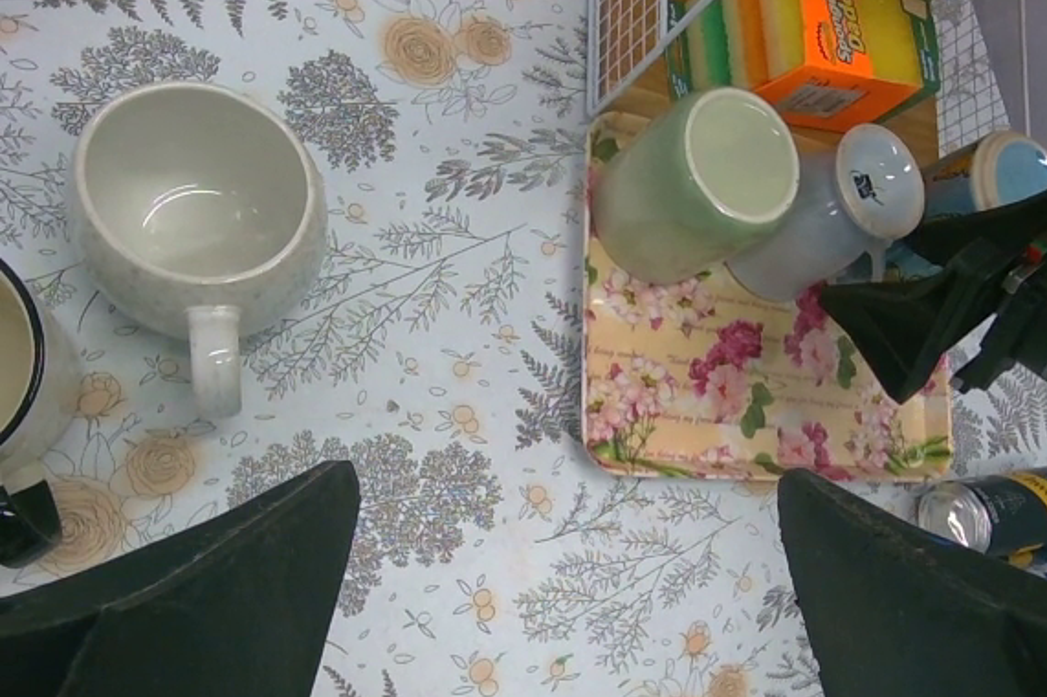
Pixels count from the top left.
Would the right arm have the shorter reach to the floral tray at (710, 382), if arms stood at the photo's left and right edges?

Yes

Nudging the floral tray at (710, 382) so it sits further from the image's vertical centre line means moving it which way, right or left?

Right

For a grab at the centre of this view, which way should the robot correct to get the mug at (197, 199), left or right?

Left

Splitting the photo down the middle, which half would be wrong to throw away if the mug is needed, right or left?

Left

